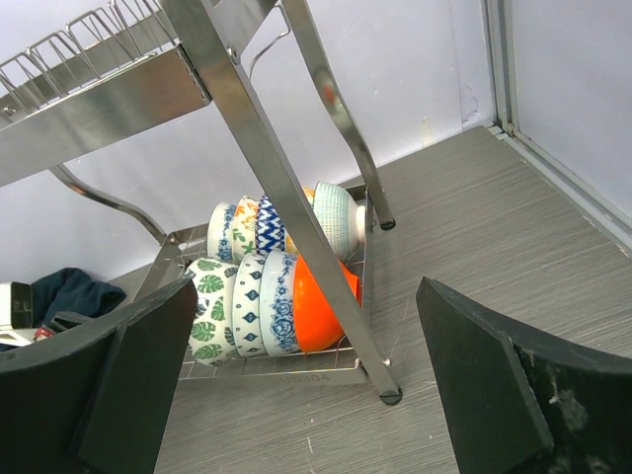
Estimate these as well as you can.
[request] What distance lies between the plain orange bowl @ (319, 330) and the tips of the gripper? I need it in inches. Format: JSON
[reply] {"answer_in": 9.2}
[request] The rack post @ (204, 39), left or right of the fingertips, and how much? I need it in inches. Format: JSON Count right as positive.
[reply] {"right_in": -1.8}
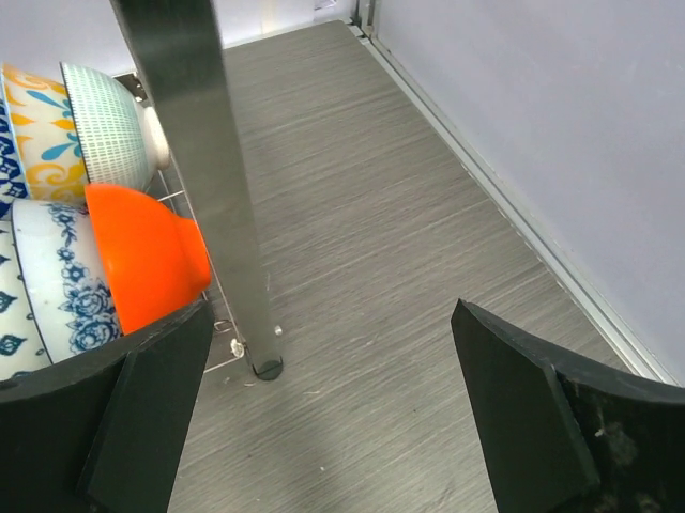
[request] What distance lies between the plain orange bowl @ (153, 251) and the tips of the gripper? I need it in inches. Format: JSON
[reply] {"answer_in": 5.1}
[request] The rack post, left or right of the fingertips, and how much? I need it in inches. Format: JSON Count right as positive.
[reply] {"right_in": -1.3}
